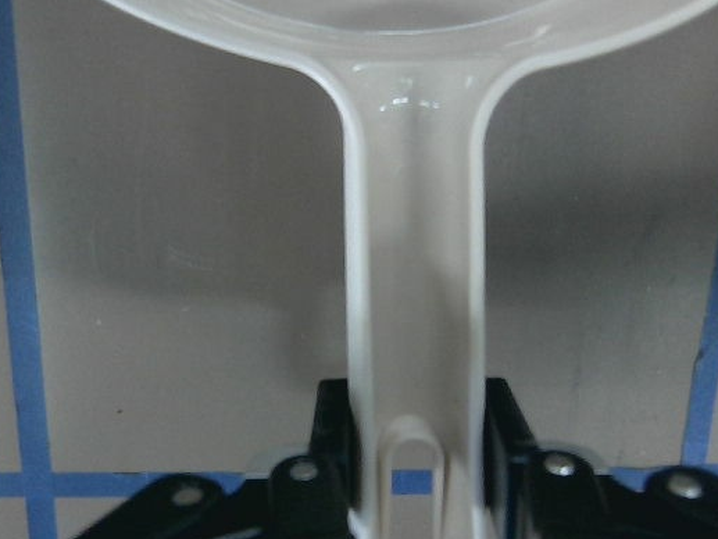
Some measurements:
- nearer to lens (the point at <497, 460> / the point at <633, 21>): The point at <497, 460>
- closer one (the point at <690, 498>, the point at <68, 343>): The point at <690, 498>
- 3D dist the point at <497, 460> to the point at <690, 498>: 39 millimeters
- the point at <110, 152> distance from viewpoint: 199 millimeters
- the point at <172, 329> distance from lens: 216 millimeters
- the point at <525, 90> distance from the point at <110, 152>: 131 millimeters
